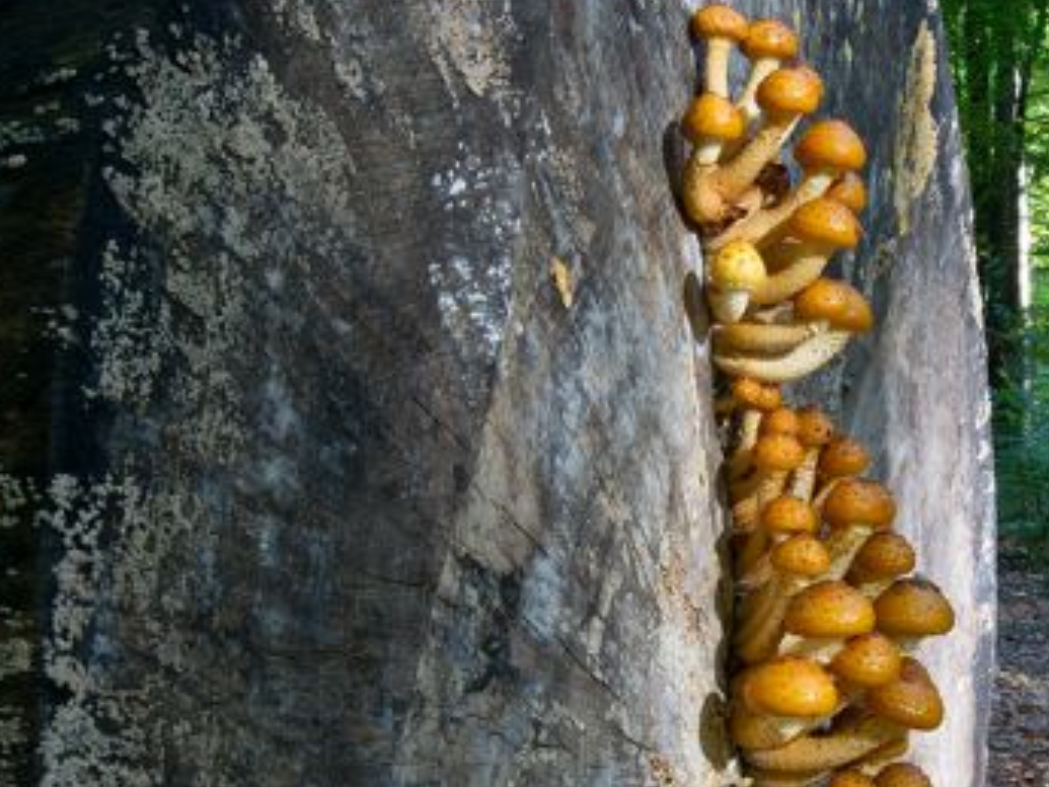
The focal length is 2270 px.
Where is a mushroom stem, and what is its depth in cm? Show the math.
Position in the image: (789, 360)
Endpoints: (725, 372), (846, 344)
Size in pixels = sqrt((846 - 725)**2 + (372 - 344)**2) = 124 px
Actual size ~ 6.4 cm
Depth = focal length * actual size / size in pixels = 2270 * 6.4 / 124 = 117.2 cm
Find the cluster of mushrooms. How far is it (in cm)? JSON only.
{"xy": [801, 518], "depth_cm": 112.9}
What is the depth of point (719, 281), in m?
1.107
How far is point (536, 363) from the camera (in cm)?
94.6
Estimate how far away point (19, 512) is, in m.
0.738
